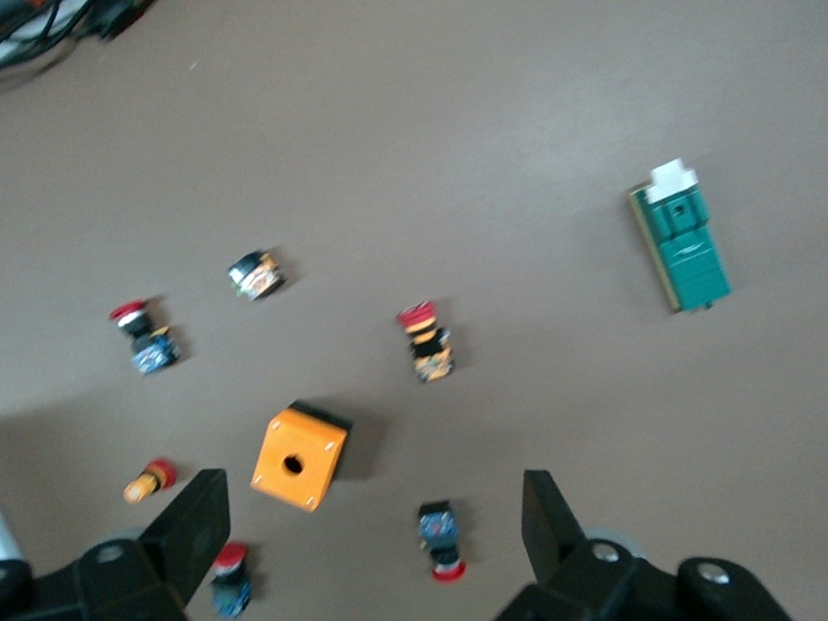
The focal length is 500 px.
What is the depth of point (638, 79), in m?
0.459
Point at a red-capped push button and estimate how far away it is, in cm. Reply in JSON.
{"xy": [441, 541], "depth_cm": 52.8}
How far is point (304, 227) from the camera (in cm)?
52.6
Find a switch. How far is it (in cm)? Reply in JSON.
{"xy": [679, 239], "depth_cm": 44.4}
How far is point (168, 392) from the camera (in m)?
0.581
